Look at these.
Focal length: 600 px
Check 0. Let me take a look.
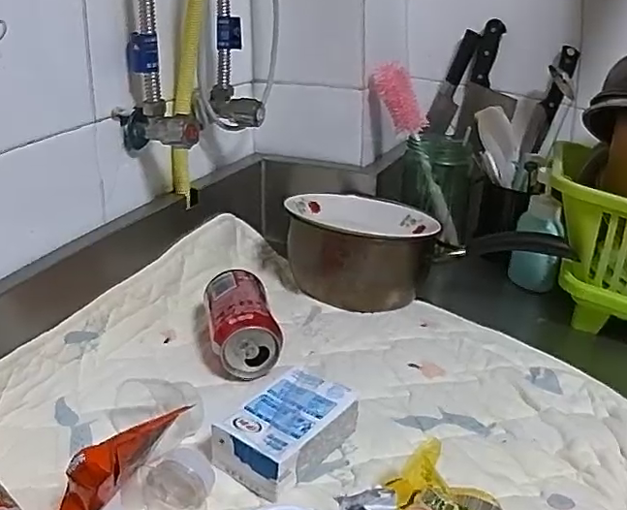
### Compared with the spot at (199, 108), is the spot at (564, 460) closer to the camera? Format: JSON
{"result": true}

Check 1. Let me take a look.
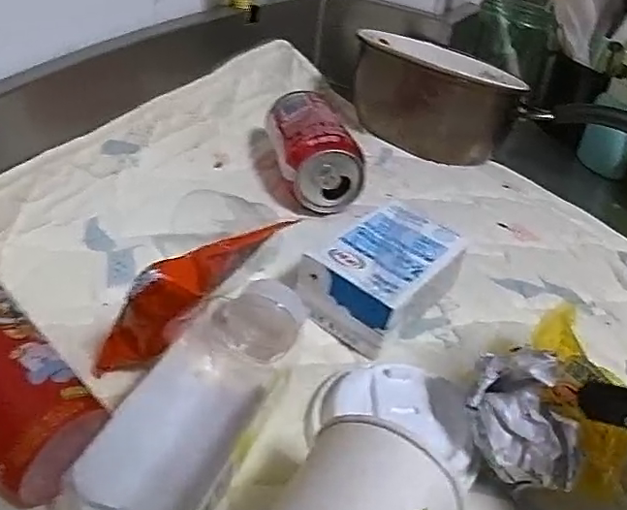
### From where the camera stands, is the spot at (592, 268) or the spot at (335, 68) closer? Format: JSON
{"result": "spot at (592, 268)"}

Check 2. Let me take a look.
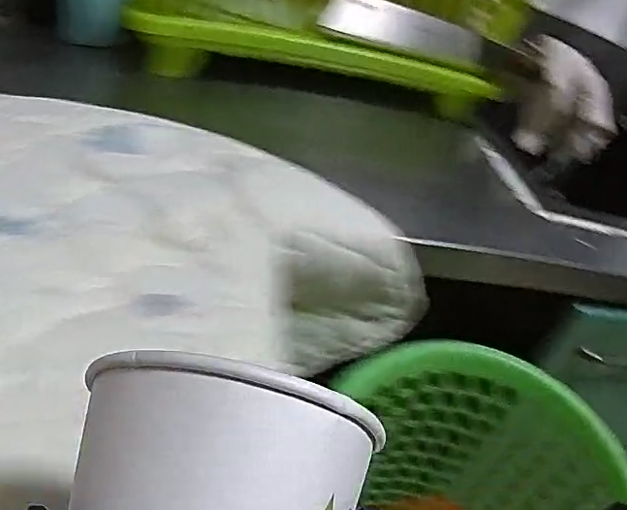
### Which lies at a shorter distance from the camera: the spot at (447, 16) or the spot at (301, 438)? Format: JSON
{"result": "spot at (301, 438)"}

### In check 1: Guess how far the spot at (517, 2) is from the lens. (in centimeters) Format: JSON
{"result_cm": 68.0}

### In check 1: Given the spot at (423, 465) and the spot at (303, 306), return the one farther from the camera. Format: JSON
{"result": "spot at (303, 306)"}

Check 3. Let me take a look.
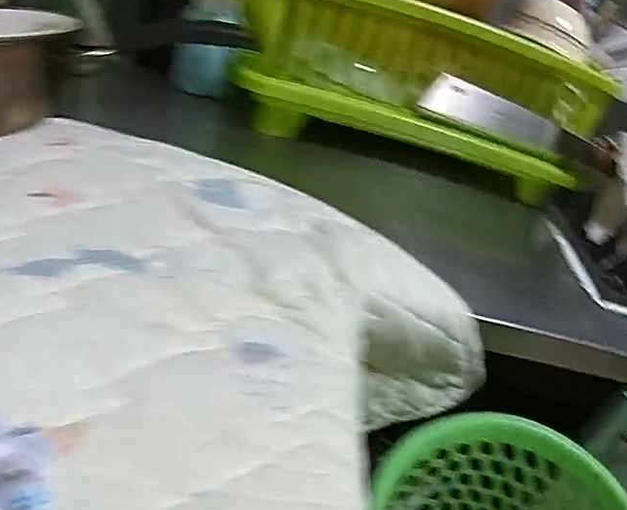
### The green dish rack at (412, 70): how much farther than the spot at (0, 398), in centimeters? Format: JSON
{"result_cm": 30.3}

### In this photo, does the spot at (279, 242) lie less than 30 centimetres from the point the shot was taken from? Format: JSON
{"result": false}

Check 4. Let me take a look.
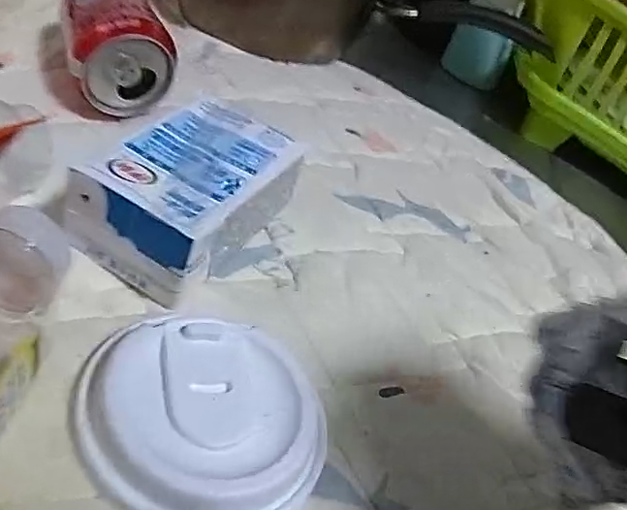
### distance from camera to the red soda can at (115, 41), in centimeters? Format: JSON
{"result_cm": 31.0}

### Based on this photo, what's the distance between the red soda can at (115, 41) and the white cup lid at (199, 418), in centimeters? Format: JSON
{"result_cm": 22.5}

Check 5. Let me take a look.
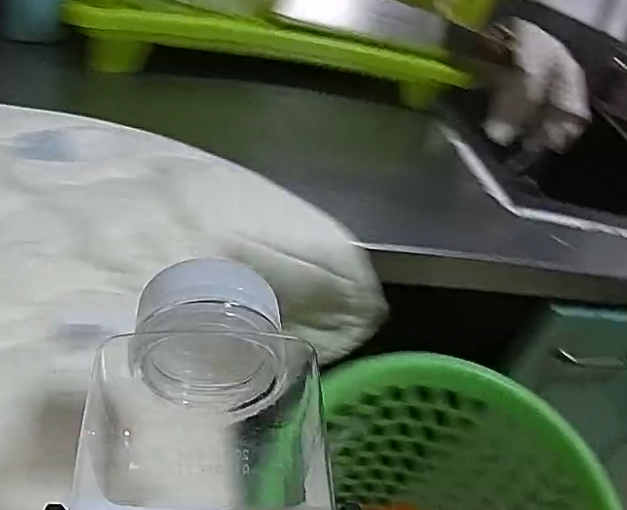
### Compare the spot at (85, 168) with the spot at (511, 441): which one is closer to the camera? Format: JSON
{"result": "spot at (85, 168)"}

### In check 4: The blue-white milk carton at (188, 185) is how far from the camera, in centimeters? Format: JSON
{"result_cm": 24.6}

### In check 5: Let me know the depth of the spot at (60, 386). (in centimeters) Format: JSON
{"result_cm": 23.0}

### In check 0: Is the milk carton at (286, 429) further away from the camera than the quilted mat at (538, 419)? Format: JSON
{"result": false}

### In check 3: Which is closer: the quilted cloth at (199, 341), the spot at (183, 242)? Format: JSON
{"result": "quilted cloth at (199, 341)"}

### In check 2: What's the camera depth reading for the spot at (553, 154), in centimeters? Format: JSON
{"result_cm": 60.2}

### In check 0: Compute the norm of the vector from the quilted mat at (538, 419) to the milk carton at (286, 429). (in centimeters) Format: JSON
{"result_cm": 24.4}

